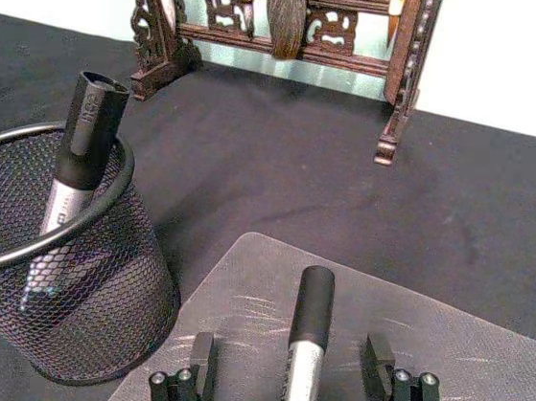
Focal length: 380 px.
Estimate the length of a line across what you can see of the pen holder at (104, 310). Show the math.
True size ≈ 12.5 cm
Edges: (17, 129), (100, 381)
Apparent size = √((100 - 17)² + (381 - 129)²) = 265 px
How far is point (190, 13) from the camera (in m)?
0.41
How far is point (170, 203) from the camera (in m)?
0.28
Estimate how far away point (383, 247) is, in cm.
24.3
